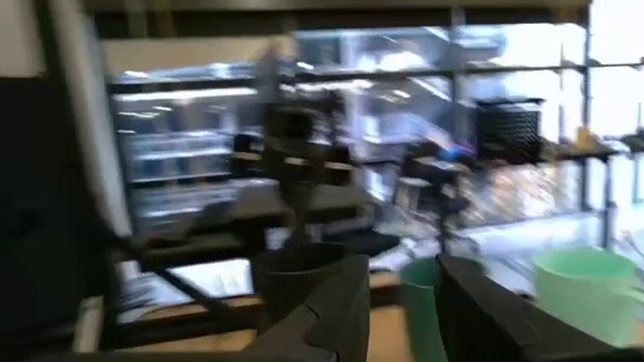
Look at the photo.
Q1. What is the vertical displacement of the light turquoise mug at column 586, row 281 from the gripper axis in the gripper's frame? (Unit: cm) No need to be exact. Write numbers in words.
A1. Down by twelve centimetres.

Q2. How much does the wrist need to advance for the fingertips to be even with the light turquoise mug at column 586, row 281? (Unit: cm) No need to be exact. Write numbers in words.
A2. Eighteen centimetres.

Q3. Relative to my gripper, is the light turquoise mug at column 586, row 281 on the left or the right?
A3. Right.

